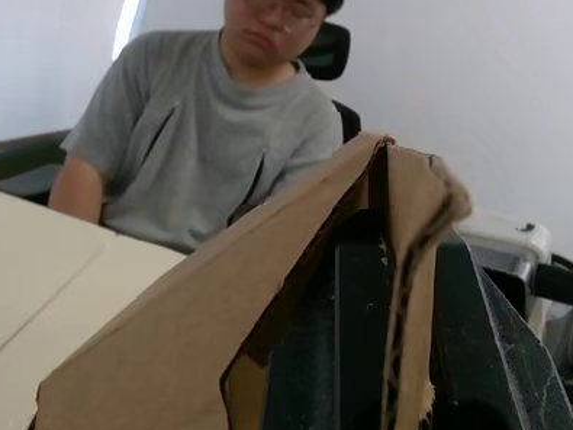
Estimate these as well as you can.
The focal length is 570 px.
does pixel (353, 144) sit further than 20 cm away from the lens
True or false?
false
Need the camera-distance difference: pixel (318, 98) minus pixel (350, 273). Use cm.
90.8 cm, approximately.
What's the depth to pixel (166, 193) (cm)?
Somewhere near 98.2 cm.
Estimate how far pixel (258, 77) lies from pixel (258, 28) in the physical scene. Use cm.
I get 8.2 cm.
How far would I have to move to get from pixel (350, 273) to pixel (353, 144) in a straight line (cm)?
It's about 2.7 cm.
